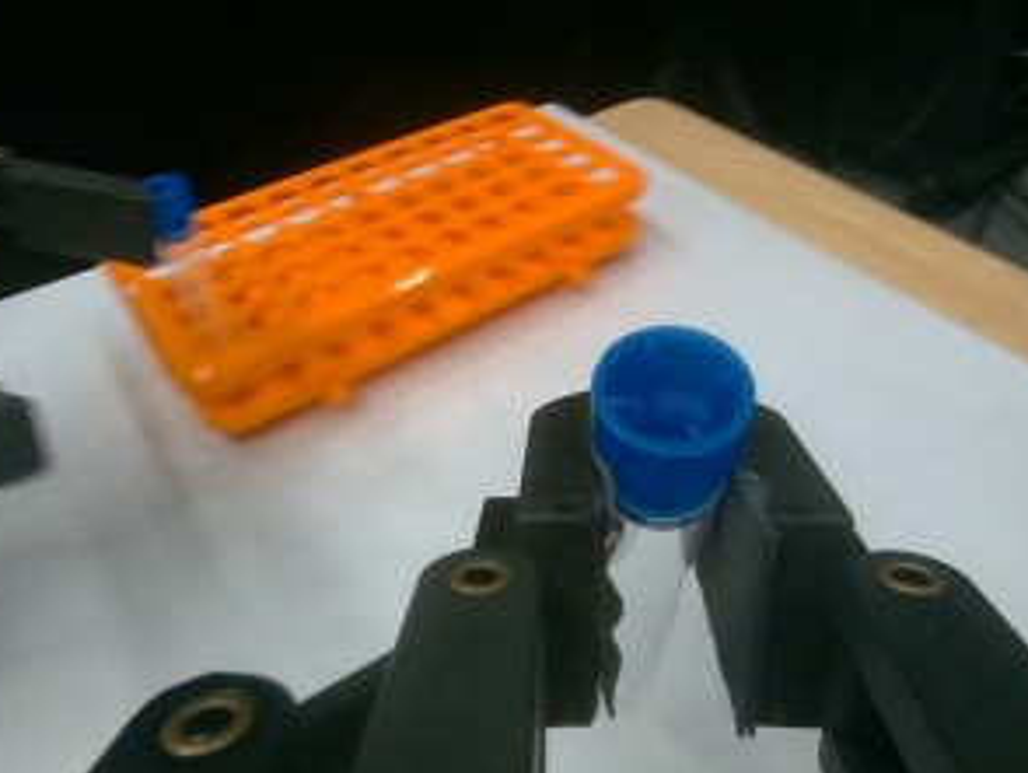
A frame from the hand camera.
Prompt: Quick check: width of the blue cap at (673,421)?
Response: Edge to edge, the blue cap at (673,421) spans 16 millimetres.

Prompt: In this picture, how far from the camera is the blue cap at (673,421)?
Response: The camera's distance to the blue cap at (673,421) comes out to 84 millimetres.

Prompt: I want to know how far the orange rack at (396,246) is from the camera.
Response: The orange rack at (396,246) lies at roughly 349 millimetres from the camera.

